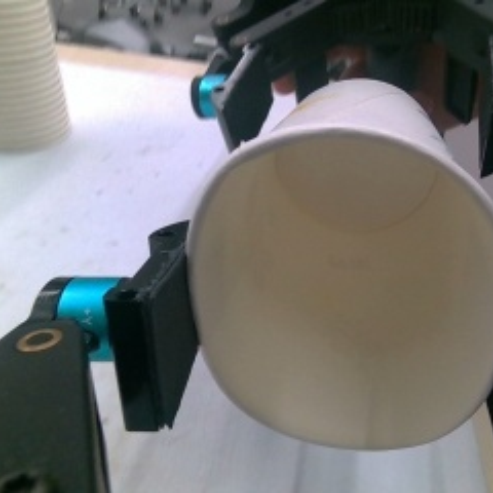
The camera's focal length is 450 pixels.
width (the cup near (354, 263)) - 0.06 m.
